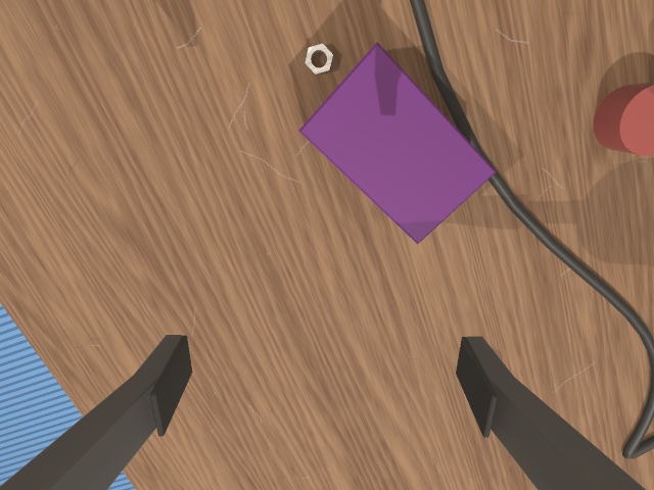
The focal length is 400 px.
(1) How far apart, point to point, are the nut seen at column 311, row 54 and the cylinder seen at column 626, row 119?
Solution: Approximately 16.0 centimetres.
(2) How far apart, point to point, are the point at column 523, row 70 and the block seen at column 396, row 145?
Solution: Approximately 9.0 centimetres.
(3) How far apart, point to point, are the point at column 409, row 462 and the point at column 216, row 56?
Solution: Approximately 30.5 centimetres.
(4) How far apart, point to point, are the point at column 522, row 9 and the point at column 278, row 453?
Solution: Approximately 32.2 centimetres.
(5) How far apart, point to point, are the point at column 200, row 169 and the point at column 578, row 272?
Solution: Approximately 23.3 centimetres.
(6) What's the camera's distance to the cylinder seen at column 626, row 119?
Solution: Approximately 19.9 centimetres.
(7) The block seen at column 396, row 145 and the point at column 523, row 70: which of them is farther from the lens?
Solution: The point at column 523, row 70.
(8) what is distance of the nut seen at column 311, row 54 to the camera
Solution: Approximately 20.2 centimetres.
